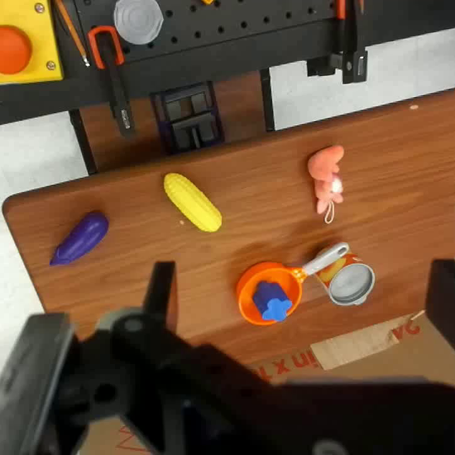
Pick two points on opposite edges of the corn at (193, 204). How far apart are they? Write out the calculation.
Real size ≈ 8.5 cm
Opposite edges: (165, 176), (218, 229)
Size in the image = √((218 − 165)² + (229 − 176)²) = 75 px
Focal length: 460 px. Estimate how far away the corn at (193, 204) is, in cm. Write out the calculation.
Depth = focal length × real size ÷ size in the image = 460 × 8.5 ÷ 75 = 52.1 cm
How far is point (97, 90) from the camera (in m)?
0.488
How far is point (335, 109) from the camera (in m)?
1.331
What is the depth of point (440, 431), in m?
0.084
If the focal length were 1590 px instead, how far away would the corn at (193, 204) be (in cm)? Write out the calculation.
Depth = focal length × real size ÷ size in the image = 1590 × 8.5 ÷ 75 = 180.2 cm
